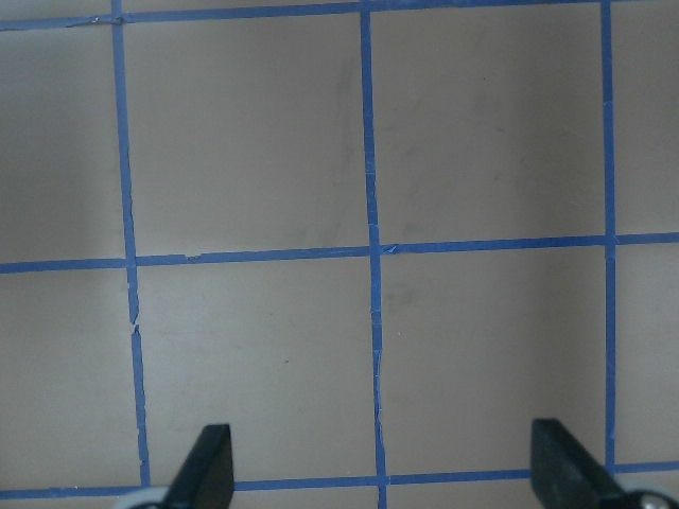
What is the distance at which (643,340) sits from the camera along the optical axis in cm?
49.7

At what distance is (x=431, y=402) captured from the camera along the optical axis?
1.641ft

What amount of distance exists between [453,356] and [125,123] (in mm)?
399

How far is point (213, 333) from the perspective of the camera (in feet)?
1.623

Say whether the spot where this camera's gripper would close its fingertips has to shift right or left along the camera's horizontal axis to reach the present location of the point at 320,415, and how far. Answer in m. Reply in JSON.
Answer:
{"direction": "left", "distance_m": 0.033}

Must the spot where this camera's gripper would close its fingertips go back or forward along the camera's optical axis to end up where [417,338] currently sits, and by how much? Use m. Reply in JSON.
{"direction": "forward", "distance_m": 0.336}

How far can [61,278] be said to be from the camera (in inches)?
19.30

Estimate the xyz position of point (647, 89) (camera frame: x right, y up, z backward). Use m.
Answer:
(0.301, 0.163, -0.481)

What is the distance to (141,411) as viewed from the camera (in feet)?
1.634

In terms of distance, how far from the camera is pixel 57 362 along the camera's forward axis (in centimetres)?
49.5

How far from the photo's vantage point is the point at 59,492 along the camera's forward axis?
0.502m

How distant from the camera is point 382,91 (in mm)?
481

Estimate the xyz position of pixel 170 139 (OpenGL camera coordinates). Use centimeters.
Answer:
(-16.7, 11.4, -48.3)

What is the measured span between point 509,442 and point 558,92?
1.162ft

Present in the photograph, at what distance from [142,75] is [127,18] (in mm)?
56

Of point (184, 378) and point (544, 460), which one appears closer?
point (544, 460)

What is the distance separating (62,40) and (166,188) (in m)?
0.174

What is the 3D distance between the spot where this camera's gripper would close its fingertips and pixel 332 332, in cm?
33.6

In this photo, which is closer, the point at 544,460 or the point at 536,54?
the point at 544,460

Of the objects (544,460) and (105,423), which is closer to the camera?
(544,460)

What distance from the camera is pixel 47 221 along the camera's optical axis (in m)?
0.487

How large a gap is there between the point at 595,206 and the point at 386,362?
0.260 m

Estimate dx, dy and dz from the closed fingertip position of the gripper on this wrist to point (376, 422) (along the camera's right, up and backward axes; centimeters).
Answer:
(2.3, -11.2, -34.1)

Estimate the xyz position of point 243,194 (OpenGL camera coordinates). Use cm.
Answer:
(-9.6, 6.1, -48.6)

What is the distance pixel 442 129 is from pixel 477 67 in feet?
0.226
